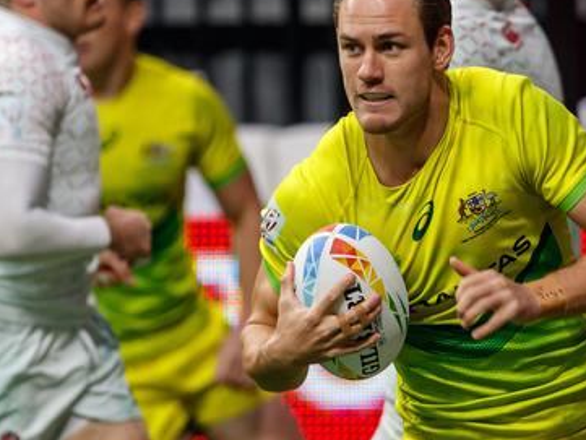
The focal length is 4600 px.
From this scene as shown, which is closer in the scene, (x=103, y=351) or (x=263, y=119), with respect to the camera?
(x=103, y=351)

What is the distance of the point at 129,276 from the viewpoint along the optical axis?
1308cm

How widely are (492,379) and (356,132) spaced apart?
0.67 meters

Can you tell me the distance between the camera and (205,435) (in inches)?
626

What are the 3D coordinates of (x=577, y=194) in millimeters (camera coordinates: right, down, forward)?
(649, -59, 10491)

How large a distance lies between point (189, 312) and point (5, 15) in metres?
3.13

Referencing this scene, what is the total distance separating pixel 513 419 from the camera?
10923 mm

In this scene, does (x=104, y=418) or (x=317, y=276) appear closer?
(x=317, y=276)

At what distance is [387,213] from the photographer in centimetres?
1075

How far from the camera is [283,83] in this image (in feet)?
76.9

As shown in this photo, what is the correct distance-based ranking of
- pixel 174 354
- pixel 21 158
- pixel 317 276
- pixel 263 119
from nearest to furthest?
pixel 317 276 < pixel 21 158 < pixel 174 354 < pixel 263 119

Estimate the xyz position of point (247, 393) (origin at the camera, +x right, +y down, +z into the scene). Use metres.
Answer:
(-0.15, 0.59, 15.65)

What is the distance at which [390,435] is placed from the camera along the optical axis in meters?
12.8

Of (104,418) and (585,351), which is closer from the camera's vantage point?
(585,351)

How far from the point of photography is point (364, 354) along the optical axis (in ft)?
34.0

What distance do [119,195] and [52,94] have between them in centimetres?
288

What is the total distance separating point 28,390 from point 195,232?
4747mm

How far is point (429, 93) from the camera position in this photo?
35.2 feet

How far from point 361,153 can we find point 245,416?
4776 mm

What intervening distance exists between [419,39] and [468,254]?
513 millimetres

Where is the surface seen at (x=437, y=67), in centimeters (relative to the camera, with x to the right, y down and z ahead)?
(34, -36, 1079)

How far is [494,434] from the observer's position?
10947 millimetres

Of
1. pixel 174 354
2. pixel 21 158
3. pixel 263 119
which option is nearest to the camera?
pixel 21 158
